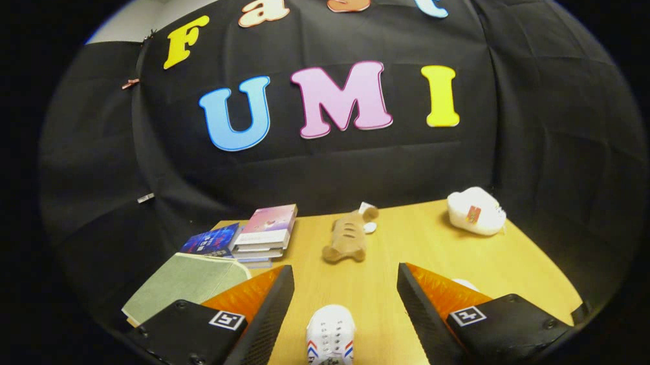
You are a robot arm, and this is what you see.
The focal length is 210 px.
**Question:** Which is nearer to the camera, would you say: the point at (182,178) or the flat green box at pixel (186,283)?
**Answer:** The flat green box at pixel (186,283)

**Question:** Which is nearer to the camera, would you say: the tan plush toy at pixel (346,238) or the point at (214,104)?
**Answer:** The tan plush toy at pixel (346,238)

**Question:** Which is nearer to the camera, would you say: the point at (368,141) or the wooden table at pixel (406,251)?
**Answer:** The wooden table at pixel (406,251)

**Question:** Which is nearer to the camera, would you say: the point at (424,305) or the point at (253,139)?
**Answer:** The point at (424,305)

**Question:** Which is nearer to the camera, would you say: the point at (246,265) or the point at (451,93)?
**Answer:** The point at (246,265)

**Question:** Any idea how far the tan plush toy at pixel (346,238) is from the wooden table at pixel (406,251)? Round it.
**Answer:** 17 centimeters

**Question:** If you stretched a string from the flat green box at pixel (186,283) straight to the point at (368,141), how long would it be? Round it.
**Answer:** 80 centimeters

